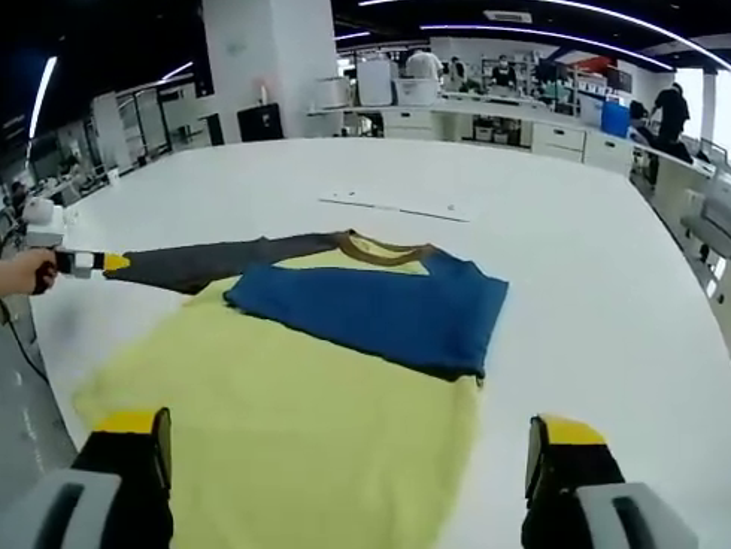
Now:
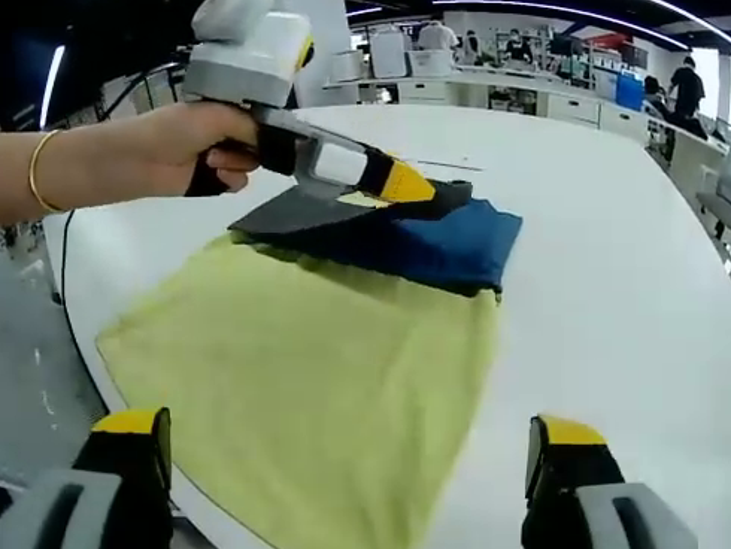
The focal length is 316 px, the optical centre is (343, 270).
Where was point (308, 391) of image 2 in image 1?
[286, 477]
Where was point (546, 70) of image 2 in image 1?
[531, 96]
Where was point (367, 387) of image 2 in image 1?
[345, 475]
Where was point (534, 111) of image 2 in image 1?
[518, 139]
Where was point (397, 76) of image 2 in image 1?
[382, 105]
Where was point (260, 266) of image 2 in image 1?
[238, 329]
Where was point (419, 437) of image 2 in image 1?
[395, 525]
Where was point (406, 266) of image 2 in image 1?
[386, 343]
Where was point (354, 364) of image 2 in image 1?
[331, 451]
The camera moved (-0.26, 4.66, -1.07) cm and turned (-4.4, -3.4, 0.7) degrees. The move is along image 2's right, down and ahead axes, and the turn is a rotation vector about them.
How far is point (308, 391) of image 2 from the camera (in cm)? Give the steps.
In image 1: (286, 477)
Lens distortion: too large to triangulate
Depth by eye ≈ 20.8 cm
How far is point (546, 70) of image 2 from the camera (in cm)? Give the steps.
In image 1: (531, 96)
Lens distortion: too large to triangulate
Depth by eye ≈ 395.7 cm
